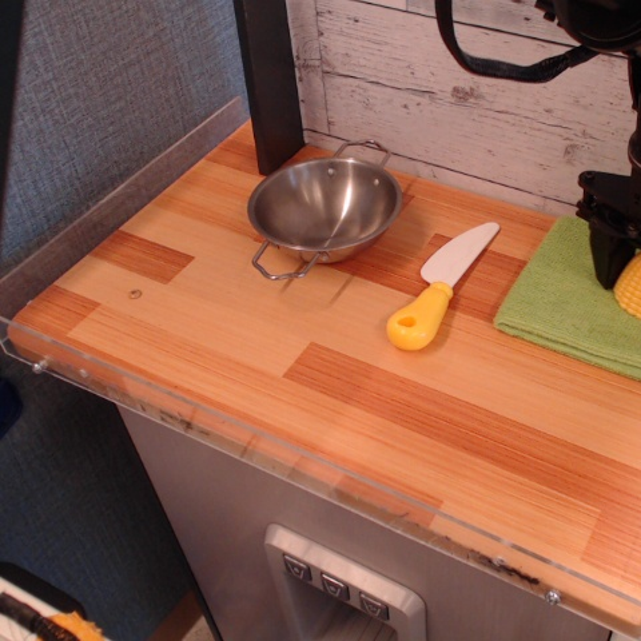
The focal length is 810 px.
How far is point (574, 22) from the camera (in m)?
0.286
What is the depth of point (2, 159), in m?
0.132
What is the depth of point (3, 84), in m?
0.127
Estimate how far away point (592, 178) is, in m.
0.450
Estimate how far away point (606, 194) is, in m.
0.441
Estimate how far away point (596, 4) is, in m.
0.252
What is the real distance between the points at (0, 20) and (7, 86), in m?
0.010
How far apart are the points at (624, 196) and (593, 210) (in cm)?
2.5
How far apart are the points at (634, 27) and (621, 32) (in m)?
0.005
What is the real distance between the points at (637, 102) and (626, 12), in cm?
12.5
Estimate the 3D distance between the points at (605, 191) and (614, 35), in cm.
17.0
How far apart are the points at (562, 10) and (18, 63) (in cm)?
21.5
